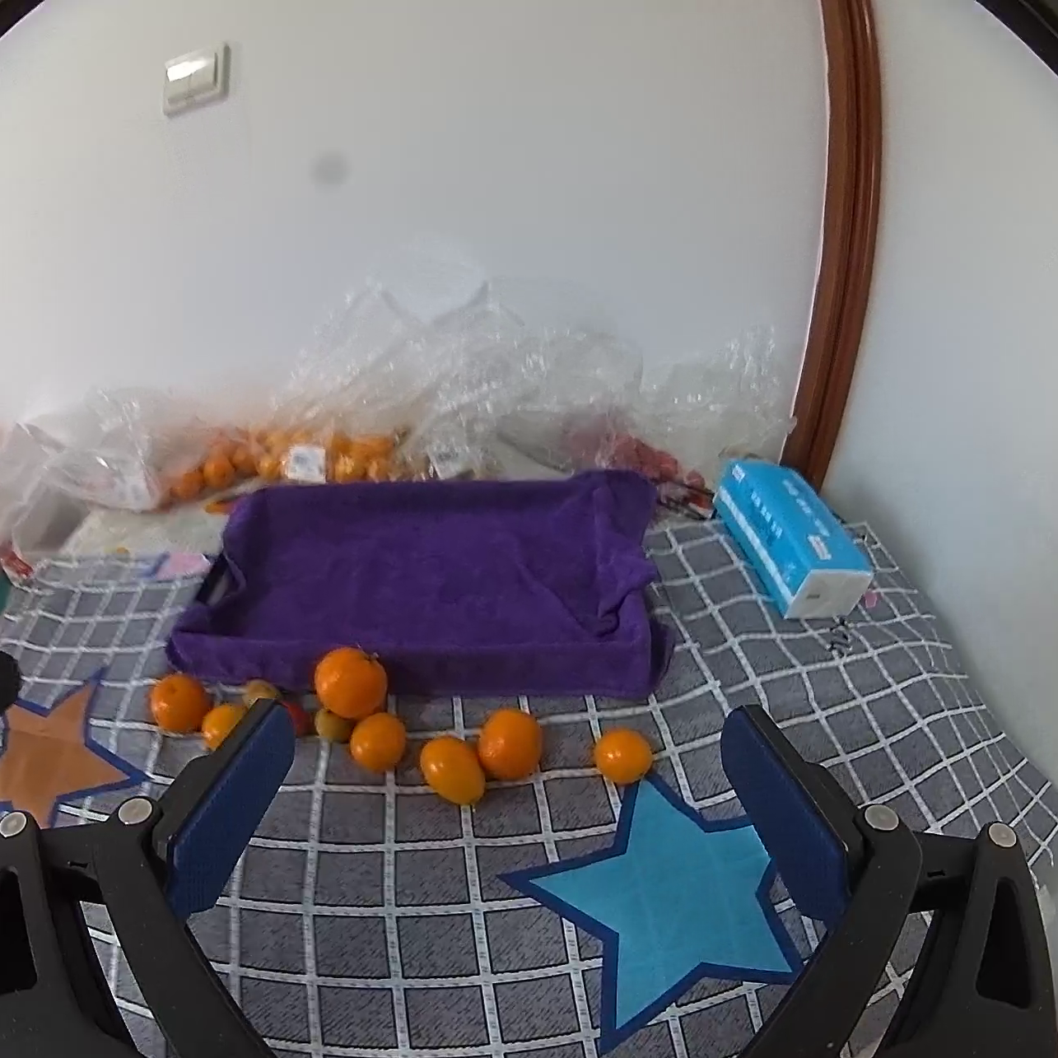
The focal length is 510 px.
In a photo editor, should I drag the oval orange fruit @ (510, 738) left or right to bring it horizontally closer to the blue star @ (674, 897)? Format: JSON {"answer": "right"}
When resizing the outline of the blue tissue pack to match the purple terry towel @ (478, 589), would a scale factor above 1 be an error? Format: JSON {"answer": "no"}
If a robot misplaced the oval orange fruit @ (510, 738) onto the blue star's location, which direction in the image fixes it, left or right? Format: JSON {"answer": "left"}
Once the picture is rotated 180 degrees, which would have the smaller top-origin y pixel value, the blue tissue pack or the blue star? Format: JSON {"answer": "the blue star"}
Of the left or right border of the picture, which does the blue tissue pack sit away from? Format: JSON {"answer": "left"}
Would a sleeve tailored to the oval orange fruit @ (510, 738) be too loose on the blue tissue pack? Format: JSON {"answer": "no"}
